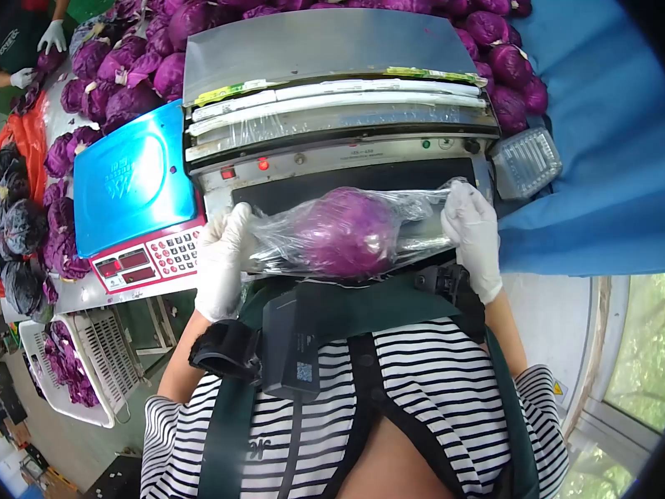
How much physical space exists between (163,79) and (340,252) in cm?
44.2

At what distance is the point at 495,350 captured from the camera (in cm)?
16.9

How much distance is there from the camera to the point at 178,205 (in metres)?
0.335

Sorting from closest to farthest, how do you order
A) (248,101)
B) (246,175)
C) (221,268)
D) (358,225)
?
(221,268) → (358,225) → (248,101) → (246,175)

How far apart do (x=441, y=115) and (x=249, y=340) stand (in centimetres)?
37.1

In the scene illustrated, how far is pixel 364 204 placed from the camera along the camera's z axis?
0.857 feet

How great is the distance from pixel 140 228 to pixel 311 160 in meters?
0.302

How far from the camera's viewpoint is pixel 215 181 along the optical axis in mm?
336

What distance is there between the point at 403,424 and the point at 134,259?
0.477m

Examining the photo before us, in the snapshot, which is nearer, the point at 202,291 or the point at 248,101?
the point at 202,291

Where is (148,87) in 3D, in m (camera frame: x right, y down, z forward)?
(-0.360, -0.328, 0.330)

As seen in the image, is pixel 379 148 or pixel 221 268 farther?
pixel 379 148

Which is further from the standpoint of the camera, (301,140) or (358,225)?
(301,140)

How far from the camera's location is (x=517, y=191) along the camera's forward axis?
42.7 cm

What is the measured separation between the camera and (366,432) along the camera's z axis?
0.121 meters

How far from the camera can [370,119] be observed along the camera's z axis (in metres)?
0.306

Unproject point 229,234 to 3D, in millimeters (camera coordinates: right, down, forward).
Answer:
(-100, -15, 234)

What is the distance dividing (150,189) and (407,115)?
15.83 inches

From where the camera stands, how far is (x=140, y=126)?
307mm

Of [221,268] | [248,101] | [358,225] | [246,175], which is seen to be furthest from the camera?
[246,175]

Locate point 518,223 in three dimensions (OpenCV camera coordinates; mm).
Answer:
(394, -56, 432)

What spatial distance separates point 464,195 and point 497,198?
358 millimetres

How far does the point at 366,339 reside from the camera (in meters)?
0.190
